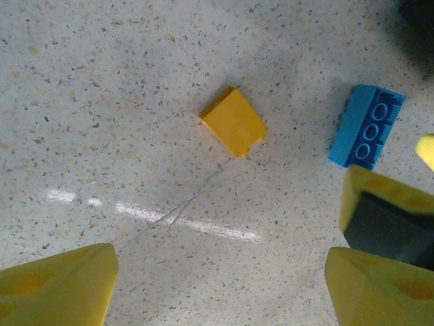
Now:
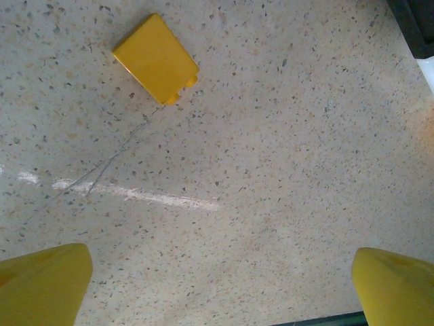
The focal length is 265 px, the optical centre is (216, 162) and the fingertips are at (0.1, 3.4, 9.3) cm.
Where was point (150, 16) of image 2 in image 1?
[231, 90]
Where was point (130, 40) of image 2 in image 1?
[215, 108]
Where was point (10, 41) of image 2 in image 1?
[129, 113]
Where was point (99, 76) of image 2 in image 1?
[187, 135]
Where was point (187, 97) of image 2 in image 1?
[255, 148]
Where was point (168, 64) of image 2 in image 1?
[243, 125]
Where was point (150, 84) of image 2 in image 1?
[228, 142]
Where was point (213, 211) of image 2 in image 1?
[272, 248]
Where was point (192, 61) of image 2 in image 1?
[261, 120]
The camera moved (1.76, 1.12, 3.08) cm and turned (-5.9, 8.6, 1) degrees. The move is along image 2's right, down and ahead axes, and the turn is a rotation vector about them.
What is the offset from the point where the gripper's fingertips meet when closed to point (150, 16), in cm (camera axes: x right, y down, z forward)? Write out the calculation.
Same point in image 1: (231, 90)
Lens distortion: small
With the camera's turn undone = (231, 90) rotated by (5.9, -8.6, -1) degrees = (189, 60)
Shift in y = 60 - 16 = 44 px
Pixels from centre = 60 - 162 = -102 px
Depth = (focal length * move down - pixels from centre * move ahead) / shift = (265 * 1.12 - (-102) * 3.08) / 44 = (296.8 - (-314.16)) / 44 = 610.96 / 44 = 13.9 cm
Right of the camera = (x - centre x) * depth / focal length = (150 - 216) * 13.9 / 265 = -3.5 cm
Down from the camera = (y - centre y) * depth / focal length = (16 - 162) * 13.9 / 265 = -7.7 cm
Offset = (right, down, depth) - fingertips = (-3.5, -7.7, 13.9) - (0.1, 3.4, 9.3) = (-3.6, -11.1, 4.6) cm
If I closed now, would that point be between the fingertips? no
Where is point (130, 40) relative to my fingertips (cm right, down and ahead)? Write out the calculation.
Same point in image 1: (215, 108)
Lens distortion: small
With the camera's turn undone = (215, 108) rotated by (5.9, -8.6, -1) degrees = (173, 78)
Shift in x = 173 - 130 = 43 px
Pixels from centre = 173 - 216 = -43 px
Depth = (focal length * move right - pixels from centre * move ahead) / shift = (265 * 1.76 - (-43) * 3.08) / 43 = (466.4 - (-132.44)) / 43 = 598.84 / 43 = 13.9 cm
Right of the camera = (x - centre x) * depth / focal length = (130 - 216) * 13.9 / 265 = -4.5 cm
Down from the camera = (y - centre y) * depth / focal length = (40 - 162) * 13.9 / 265 = -6.4 cm
Offset = (right, down, depth) - fingertips = (-4.5, -6.4, 13.9) - (0.1, 3.4, 9.3) = (-4.6, -9.8, 4.6) cm
If I closed now, would that point be between the fingertips? no
